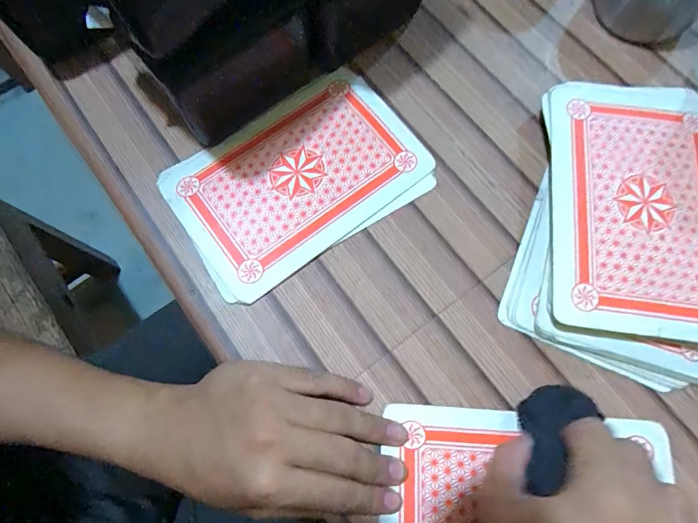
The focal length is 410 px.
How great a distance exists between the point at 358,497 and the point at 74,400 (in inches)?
8.14

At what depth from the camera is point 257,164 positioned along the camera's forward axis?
31.2 centimetres

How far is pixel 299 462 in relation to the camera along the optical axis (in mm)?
225

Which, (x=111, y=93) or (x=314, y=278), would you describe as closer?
(x=314, y=278)

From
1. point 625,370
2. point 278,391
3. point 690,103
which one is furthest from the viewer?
point 690,103

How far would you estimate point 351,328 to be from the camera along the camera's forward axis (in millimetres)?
291

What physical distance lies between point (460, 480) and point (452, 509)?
0.058 ft

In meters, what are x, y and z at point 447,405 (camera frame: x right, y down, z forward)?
(0.065, 0.097, 0.277)

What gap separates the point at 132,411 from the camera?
26.5 cm

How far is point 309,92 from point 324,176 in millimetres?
80

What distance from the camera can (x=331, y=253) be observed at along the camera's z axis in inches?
11.90

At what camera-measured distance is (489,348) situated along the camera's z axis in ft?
0.959

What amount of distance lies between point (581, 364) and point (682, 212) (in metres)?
0.129

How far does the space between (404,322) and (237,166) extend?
6.84 inches

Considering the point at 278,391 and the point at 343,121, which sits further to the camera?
the point at 343,121

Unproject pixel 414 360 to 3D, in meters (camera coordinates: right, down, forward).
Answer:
(0.045, 0.069, 0.286)

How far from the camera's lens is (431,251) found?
310 millimetres

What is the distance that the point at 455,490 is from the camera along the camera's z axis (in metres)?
0.263

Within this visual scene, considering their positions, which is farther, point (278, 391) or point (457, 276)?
point (457, 276)

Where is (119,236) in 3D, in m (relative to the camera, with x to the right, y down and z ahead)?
(-0.685, -0.075, 1.177)

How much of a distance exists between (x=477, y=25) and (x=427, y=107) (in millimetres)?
96

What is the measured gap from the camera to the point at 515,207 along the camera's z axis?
0.322 metres

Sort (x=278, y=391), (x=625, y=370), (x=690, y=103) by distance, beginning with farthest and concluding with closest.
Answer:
1. (x=690, y=103)
2. (x=625, y=370)
3. (x=278, y=391)
